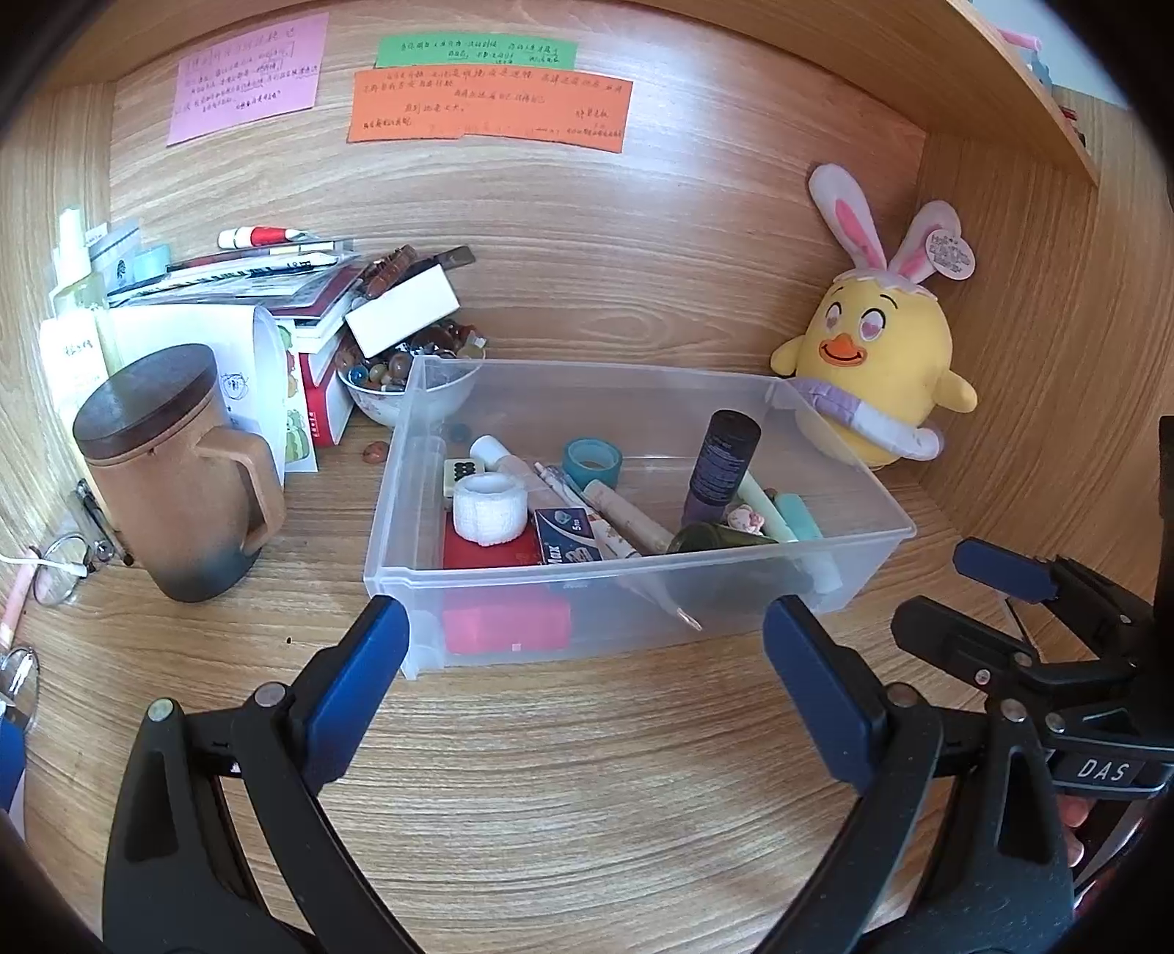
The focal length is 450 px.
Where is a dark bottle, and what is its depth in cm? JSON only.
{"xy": [731, 439], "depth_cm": 20.1}
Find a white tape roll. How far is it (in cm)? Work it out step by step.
Location: (491, 511)
Opposite edges: (452, 512), (526, 506)
Span in pixels = sqrt((526 - 452)^2 + (512 - 506)^2) = 74 px
True span ≈ 3.7 cm
Depth = focal length * true span / span in pixels = 450 * 3.7 / 74 = 22.5 cm
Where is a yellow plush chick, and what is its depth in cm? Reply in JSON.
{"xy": [870, 362], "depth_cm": 29.7}
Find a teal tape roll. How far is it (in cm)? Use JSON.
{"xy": [588, 459], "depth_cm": 30.0}
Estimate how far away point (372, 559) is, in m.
0.134
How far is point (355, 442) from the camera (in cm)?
30.1
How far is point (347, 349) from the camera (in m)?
0.273
